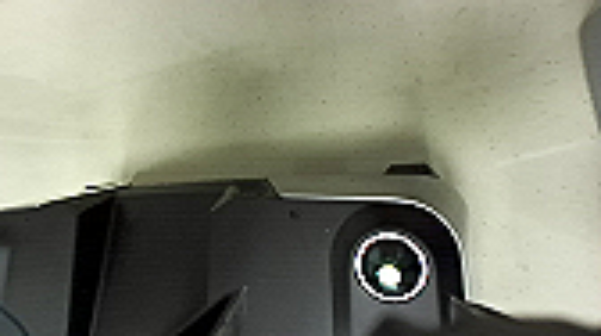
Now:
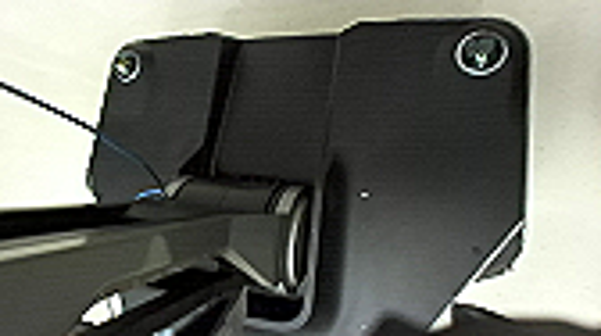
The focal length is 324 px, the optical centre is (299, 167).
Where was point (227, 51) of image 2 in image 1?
[89, 227]
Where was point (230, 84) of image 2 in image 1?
[101, 265]
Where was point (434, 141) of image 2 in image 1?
out of view
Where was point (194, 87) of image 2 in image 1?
[50, 283]
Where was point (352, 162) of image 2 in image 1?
out of view
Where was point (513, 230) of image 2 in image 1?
out of view
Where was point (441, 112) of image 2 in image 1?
out of view
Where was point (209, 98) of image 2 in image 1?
[65, 300]
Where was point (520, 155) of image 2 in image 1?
out of view
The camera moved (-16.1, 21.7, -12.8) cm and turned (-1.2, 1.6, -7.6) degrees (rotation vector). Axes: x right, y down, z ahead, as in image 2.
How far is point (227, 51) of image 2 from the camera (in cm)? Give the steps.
Same point in image 1: (89, 227)
Lens distortion: small
Without the rotation = (89, 227) rotated by (1.2, -1.6, 7.6) degrees = (71, 192)
Parallax in x = 71 − 227 = -156 px
Pixels from centre = 71 − 299 = -228 px
Depth = (focal length × move right − pixels from centre × move ahead) / parallax = (324 × (-16.1) − (-228) × (-12.8)) / (-156) = (-5216.4 − 2918.4) / (-156) = -8134.8 / (-156) = 52.1 cm
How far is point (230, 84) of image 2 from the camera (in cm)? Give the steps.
Same point in image 1: (101, 265)
Lens distortion: small
Without the rotation = (101, 265) rotated by (1.2, -1.6, 7.6) degrees = (78, 231)
Parallax in x = 78 − 230 = -152 px
Pixels from centre = 78 − 299 = -221 px
Depth = (focal length × move right − pixels from centre × move ahead) / parallax = (324 × (-16.1) − (-221) × (-12.8)) / (-152) = (-5216.4 − 2828.8) / (-152) = -8045.2 / (-152) = 52.9 cm
